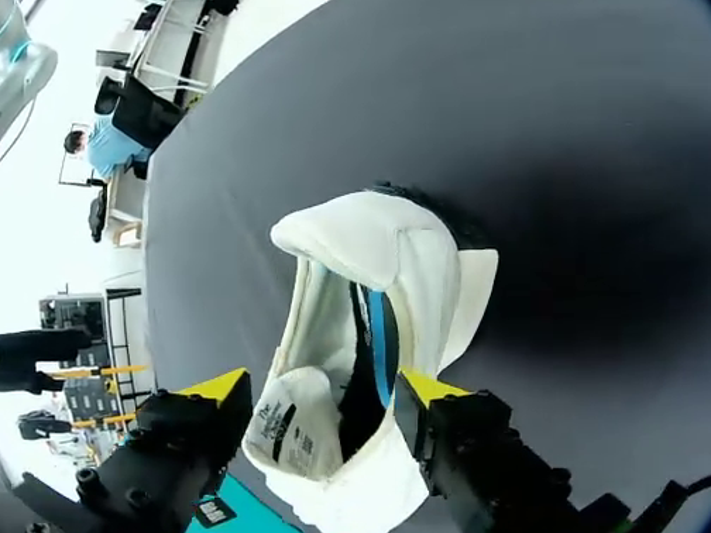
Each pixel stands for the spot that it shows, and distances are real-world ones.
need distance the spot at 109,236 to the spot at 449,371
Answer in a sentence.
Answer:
In the real scene, the spot at 109,236 and the spot at 449,371 are separated by 307.9 centimetres, point to point.
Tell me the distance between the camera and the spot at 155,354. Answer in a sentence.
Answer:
The spot at 155,354 appears at a camera distance of 60.9 centimetres.
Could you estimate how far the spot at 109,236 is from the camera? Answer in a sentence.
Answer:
Measured from the camera, the spot at 109,236 is 210.6 centimetres away.
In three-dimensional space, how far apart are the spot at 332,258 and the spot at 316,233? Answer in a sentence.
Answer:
Going straight from the spot at 332,258 to the spot at 316,233 covers 1.1 centimetres.
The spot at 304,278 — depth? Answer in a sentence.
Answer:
The camera sees the spot at 304,278 at a depth of 15.8 centimetres.
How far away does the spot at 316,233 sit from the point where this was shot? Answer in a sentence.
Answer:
The distance between the lens and the spot at 316,233 is 10.4 centimetres.
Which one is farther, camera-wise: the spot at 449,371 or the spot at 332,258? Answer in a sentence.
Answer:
In this photo, of the spot at 449,371 and the spot at 332,258, the more distant one is the spot at 449,371.
